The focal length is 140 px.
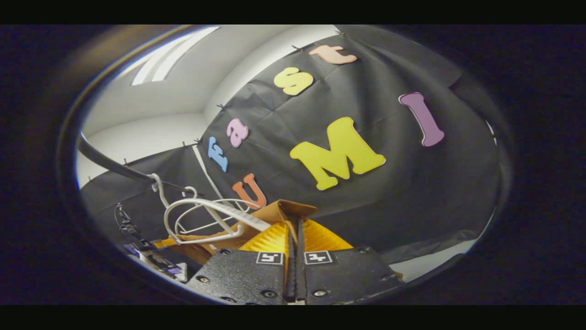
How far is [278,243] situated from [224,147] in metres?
1.029

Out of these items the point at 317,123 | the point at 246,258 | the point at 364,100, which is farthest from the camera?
the point at 317,123

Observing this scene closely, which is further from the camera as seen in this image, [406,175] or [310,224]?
[406,175]

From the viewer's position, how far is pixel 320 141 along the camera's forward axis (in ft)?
1.952

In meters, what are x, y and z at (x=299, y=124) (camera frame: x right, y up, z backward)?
(0.029, 0.273, -0.607)

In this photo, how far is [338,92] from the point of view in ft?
1.461

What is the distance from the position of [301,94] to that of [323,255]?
66.9 centimetres

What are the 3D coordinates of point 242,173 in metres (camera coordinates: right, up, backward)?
(-0.363, 0.021, -0.945)

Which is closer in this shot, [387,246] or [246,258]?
[246,258]

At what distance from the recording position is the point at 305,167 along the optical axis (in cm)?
69.9

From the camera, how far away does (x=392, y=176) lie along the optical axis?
0.478 meters

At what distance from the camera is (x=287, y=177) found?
30.51 inches

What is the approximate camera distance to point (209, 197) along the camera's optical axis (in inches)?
42.32

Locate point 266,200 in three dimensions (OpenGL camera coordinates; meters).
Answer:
(-0.189, -0.190, -0.946)

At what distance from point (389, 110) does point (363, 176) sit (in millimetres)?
355

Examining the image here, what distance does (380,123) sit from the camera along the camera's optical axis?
41.6cm

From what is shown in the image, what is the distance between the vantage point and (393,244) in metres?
0.591

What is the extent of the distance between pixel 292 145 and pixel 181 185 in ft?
3.282

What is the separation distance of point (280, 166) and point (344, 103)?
493 millimetres

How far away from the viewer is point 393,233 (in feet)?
1.895

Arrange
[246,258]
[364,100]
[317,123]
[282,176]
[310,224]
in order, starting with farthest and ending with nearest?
[282,176] → [317,123] → [364,100] → [310,224] → [246,258]

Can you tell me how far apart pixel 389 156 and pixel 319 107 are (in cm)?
37.7

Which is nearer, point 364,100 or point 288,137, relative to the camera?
point 364,100
